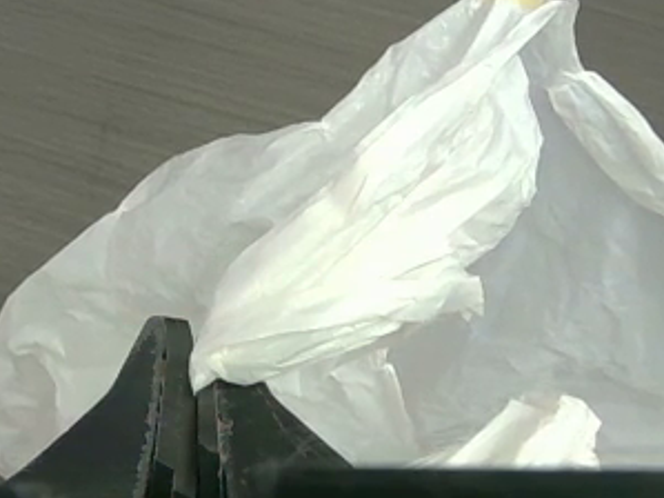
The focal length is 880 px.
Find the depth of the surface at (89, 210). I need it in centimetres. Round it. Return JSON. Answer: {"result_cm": 49}
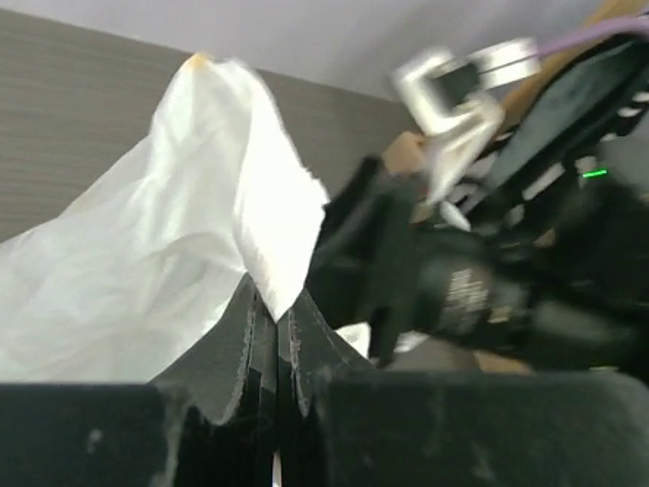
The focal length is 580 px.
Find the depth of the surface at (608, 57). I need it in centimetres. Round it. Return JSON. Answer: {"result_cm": 52}
